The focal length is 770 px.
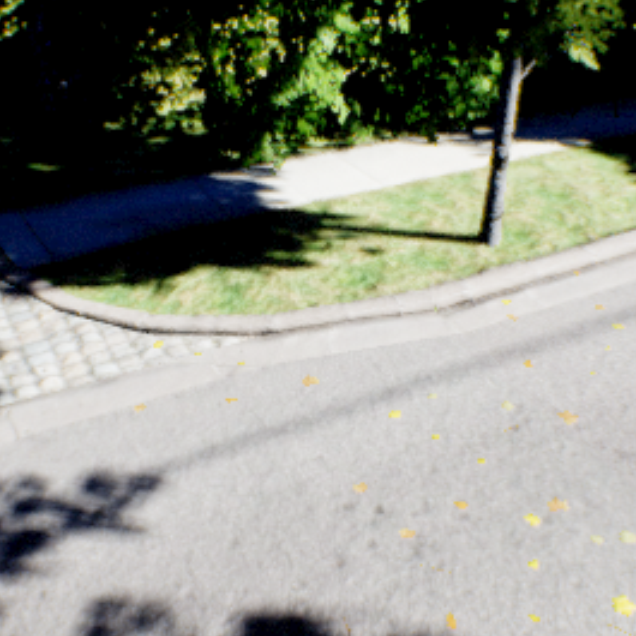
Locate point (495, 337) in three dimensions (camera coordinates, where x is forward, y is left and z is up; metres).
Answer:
(5.73, -1.33, -0.15)

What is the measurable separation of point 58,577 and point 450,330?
3.27m

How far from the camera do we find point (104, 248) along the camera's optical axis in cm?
668

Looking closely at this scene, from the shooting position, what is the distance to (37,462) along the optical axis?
4.51 meters

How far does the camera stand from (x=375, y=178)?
808cm

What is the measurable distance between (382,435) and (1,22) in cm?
701

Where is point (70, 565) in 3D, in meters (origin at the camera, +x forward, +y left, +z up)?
(3.86, 1.25, -1.26)

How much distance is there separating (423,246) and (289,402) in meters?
2.38

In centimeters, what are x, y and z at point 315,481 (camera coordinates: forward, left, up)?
(438, 1, -95)

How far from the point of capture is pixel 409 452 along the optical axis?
4588mm

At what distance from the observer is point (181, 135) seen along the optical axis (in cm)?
903

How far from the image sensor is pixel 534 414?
4.93m

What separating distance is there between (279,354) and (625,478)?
241 cm

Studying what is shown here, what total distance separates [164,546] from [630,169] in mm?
6650

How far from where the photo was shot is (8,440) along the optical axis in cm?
466

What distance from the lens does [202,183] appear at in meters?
7.93

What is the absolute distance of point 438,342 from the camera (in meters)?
5.64
